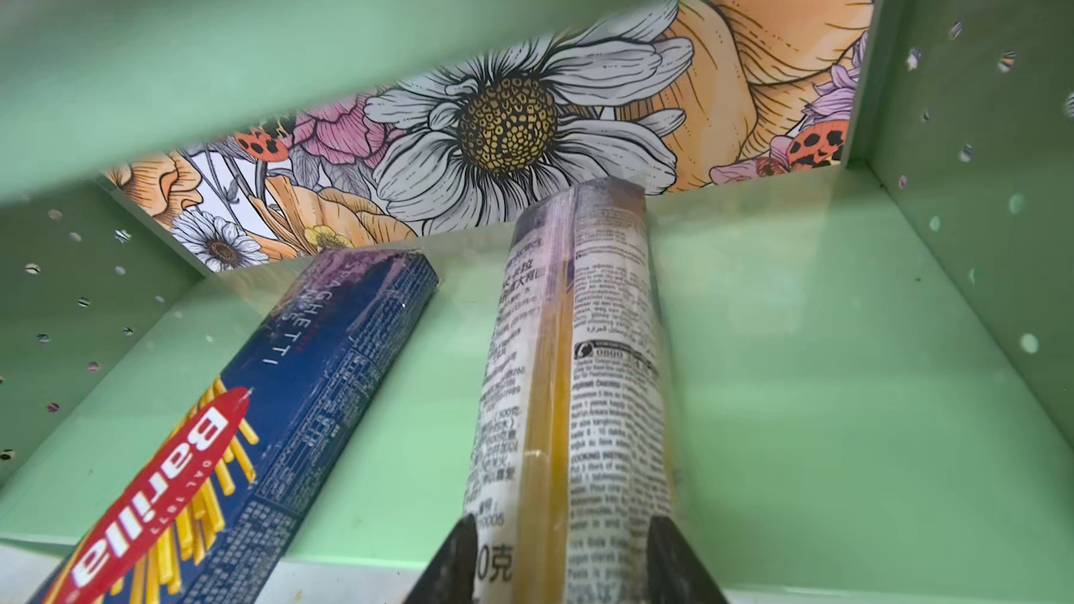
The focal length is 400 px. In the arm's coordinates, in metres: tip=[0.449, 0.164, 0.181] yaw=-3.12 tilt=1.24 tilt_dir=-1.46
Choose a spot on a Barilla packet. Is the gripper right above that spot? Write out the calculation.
Barilla packet: pixel (161, 579)
Where the gripper would land: (571, 541)
Error right in the image ≈ -0.145 m
Error up in the image ≈ 0.001 m
Image right, in the arm's axes = (cos(yaw), sin(yaw)) = (cos(-3.12), sin(-3.12)) = (-1.000, -0.022)
Image up, in the arm's axes = (-sin(yaw), cos(yaw)) = (0.022, -1.000)
Move = error right × image right + error up × image up = -0.145 × (-1.000, -0.022) + 0.001 × (0.022, -1.000) = (0.145, 0.002) m
Goal = tip + move = (0.449, 0.164) + (0.145, 0.002) = (0.594, 0.166) m
Length of the move = √(0.145² + 0.002²) = 0.145 m
Lined up (within 0.02 m)? 0.145 ≥ 0.02, so no
